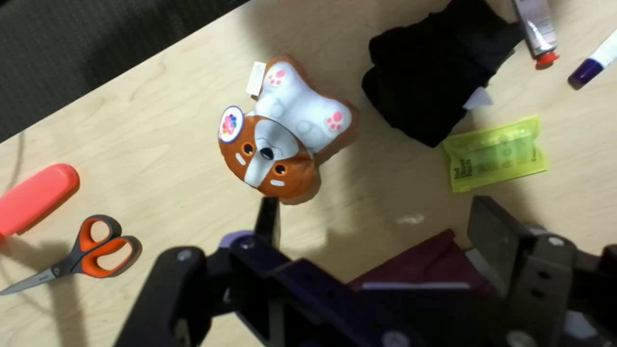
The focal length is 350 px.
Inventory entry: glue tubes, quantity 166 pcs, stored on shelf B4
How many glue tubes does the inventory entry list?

The entry lists 166 pcs of glue tubes.

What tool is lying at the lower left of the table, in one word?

Scissors

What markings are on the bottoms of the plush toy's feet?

They have pink paw prints on them.

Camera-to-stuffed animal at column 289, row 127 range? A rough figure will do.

13 in

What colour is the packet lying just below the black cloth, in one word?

Yellow

